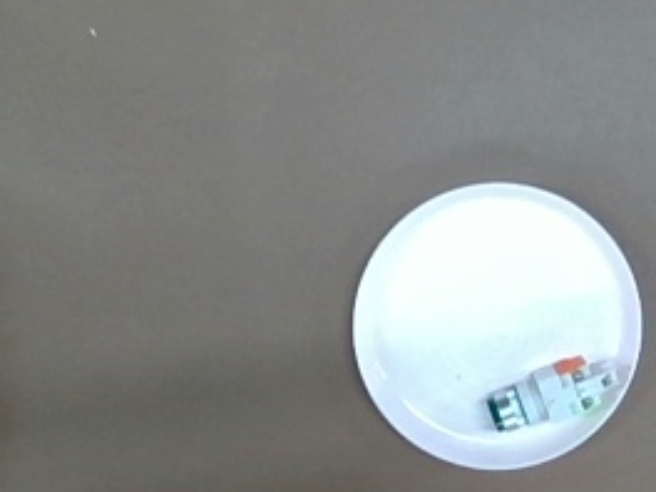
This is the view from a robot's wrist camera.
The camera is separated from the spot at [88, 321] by 0.659m.
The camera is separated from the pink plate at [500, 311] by 0.617m.
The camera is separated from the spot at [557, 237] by 0.609m.
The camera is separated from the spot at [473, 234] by 0.617m.
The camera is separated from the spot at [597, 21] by 0.607m.
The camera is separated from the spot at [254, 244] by 0.642m.
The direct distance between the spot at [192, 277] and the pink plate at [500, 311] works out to 0.204m.
